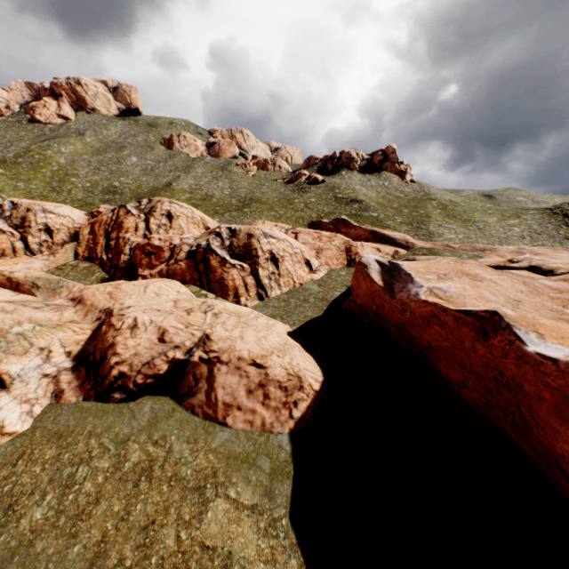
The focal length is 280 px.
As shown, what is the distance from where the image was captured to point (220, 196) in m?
62.9

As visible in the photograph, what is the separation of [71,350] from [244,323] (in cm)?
1075

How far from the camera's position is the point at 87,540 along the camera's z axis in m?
10.7

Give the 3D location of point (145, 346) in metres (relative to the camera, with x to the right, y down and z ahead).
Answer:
(-8.15, 3.62, 16.66)

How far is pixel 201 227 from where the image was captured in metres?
38.0

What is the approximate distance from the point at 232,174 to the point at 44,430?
71.0 metres

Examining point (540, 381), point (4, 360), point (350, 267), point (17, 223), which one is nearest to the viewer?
point (540, 381)

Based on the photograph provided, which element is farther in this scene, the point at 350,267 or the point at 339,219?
the point at 339,219

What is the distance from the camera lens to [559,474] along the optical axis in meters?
10.5

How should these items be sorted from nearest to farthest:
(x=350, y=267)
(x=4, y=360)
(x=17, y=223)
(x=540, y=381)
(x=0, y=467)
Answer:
(x=540, y=381), (x=0, y=467), (x=4, y=360), (x=350, y=267), (x=17, y=223)

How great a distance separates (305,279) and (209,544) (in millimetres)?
22855

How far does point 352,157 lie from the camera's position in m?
71.2

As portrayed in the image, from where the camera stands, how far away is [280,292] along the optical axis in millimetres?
28297

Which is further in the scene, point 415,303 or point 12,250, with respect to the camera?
point 12,250

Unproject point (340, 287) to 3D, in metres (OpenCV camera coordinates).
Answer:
(5.72, 0.32, 28.83)

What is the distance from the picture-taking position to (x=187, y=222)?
36.8 metres

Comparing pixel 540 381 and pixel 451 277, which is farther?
pixel 451 277

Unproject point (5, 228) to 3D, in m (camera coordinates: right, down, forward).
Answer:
(-34.32, -6.84, 35.03)

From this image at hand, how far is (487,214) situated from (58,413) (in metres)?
61.1

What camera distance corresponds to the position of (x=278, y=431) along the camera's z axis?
14.6 metres

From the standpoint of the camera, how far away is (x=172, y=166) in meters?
76.4

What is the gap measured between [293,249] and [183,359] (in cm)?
1759

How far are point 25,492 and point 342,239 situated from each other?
32.7 metres
